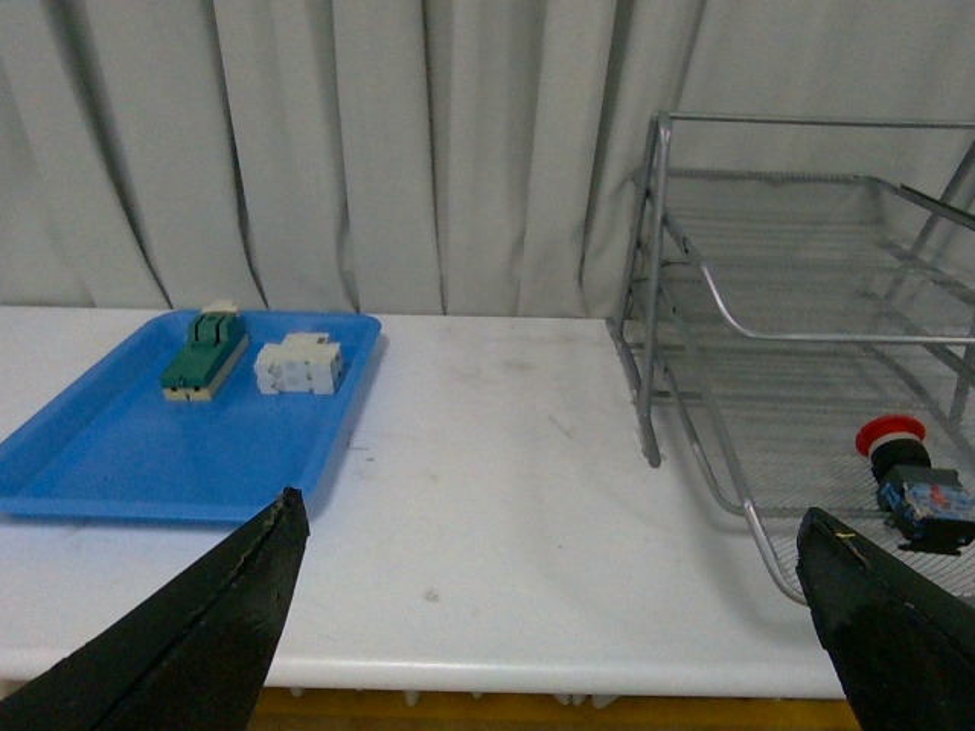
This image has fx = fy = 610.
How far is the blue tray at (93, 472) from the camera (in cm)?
54.8
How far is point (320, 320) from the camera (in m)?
0.71
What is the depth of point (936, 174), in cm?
63.6
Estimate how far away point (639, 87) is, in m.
0.60
